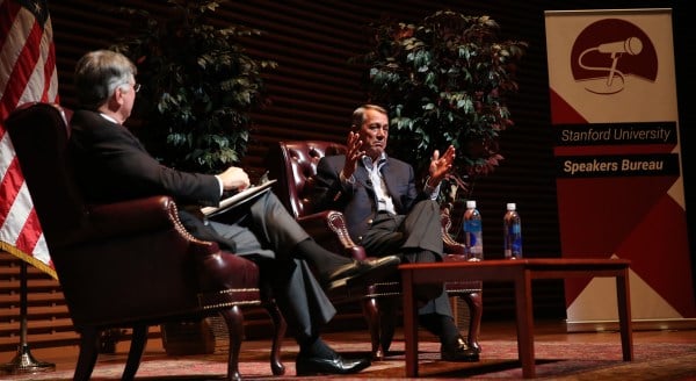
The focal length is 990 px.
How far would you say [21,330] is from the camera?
16.9ft

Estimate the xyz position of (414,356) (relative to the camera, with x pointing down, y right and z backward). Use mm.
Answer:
(591, 238, -3551)

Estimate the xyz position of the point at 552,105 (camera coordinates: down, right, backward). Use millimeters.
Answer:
(-556, 1336, -6480)

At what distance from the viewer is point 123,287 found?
3.41 m

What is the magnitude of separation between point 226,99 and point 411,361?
8.50 feet

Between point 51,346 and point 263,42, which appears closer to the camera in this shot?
point 51,346

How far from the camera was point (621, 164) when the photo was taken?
21.1ft

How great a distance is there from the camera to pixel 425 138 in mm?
6113

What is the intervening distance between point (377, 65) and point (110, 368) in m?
2.56

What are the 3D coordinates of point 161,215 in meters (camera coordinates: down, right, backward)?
(0.08, -0.61, -3.28)

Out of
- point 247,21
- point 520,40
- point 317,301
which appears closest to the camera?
point 317,301

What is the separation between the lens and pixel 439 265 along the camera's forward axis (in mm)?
3477

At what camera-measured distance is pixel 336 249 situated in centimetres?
435

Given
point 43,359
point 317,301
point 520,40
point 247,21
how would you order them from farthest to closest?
point 520,40
point 247,21
point 43,359
point 317,301

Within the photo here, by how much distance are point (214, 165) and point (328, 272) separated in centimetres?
225

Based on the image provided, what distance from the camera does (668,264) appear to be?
21.1ft

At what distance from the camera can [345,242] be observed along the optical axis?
4352 mm

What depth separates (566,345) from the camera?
5.17 m

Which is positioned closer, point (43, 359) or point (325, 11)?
point (43, 359)

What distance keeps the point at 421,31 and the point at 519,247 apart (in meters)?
2.61

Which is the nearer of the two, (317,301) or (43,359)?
(317,301)

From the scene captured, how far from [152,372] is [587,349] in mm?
2067

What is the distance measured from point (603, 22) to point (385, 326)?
9.44 ft
